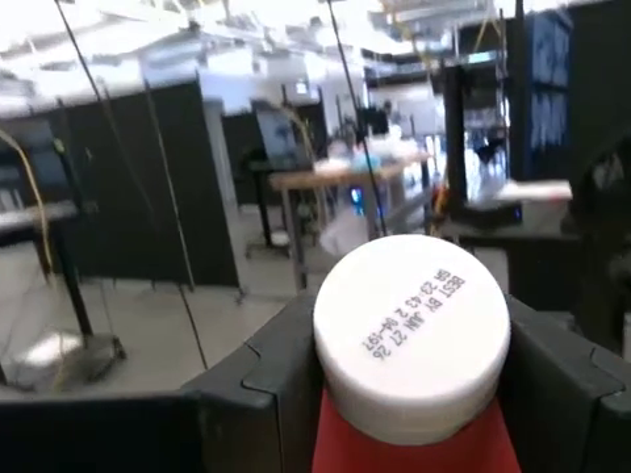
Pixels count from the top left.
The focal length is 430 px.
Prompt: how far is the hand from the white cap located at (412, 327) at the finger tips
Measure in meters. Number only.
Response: 0.024

